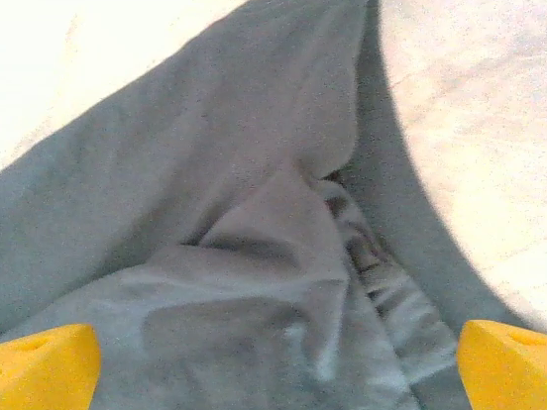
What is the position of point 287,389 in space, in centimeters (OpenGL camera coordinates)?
(0.6, -7.3, -15.6)

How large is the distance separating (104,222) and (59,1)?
9.2cm

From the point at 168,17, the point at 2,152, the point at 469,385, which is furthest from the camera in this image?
the point at 2,152

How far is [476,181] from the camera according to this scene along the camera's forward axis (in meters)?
0.14

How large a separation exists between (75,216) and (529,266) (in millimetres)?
183

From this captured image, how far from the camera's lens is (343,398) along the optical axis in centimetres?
15.4

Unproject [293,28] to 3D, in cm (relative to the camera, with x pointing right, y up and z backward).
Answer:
(0.7, 6.5, -14.0)

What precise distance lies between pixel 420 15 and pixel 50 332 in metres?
0.14

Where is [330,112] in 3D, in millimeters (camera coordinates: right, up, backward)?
(21, 34, -144)

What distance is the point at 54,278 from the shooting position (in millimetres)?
179

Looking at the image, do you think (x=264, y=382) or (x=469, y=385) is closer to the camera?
(x=469, y=385)

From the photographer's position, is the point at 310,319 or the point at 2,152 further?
the point at 2,152

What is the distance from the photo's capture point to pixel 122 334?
0.16 m

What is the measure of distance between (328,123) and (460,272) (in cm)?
7.5

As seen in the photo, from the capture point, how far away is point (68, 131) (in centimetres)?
16.2

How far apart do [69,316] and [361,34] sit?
0.16m

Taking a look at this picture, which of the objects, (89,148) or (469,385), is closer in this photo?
(469,385)

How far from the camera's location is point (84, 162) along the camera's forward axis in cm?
16.5

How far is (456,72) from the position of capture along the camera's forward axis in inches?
5.23

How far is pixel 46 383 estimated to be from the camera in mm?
75

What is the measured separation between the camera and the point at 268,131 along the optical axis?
0.490 feet

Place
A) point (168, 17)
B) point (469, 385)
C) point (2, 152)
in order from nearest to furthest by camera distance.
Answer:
point (469, 385), point (168, 17), point (2, 152)

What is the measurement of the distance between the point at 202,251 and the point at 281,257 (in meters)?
0.03
